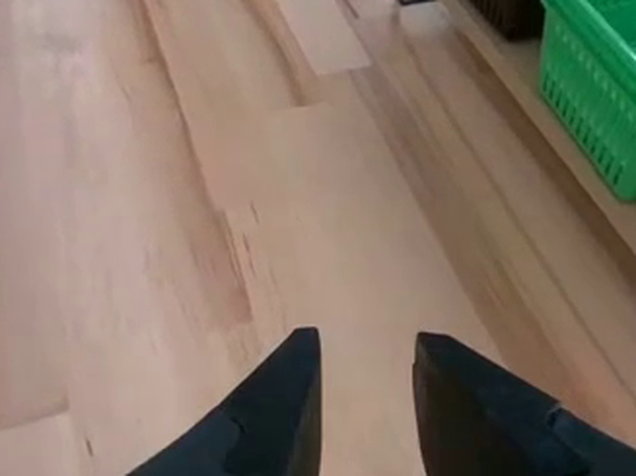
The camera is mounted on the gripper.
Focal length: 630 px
The camera is separated from the spot at pixel 631,59 by 10.7 inches.
Weighing the spot at pixel 259,469 against the spot at pixel 308,195 for camera distance, the nearer is the spot at pixel 259,469.
From the viewpoint of this photo, the spot at pixel 228,127 is 15.5 inches away.
Out of the spot at pixel 347,236 and the spot at pixel 588,465, closest to the camera is the spot at pixel 588,465.
The spot at pixel 193,41 lies at roughly 17.4 inches from the camera.
